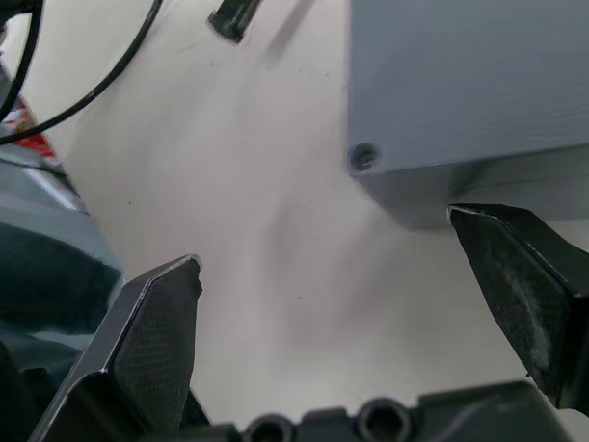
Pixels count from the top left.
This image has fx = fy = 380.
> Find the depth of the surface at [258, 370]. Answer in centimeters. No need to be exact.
15 cm
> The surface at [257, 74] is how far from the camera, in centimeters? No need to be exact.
20 cm
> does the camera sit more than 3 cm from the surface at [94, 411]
yes
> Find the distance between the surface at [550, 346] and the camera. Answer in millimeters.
66 mm
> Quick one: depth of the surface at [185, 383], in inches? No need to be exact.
3 in
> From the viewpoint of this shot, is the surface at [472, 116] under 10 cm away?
yes
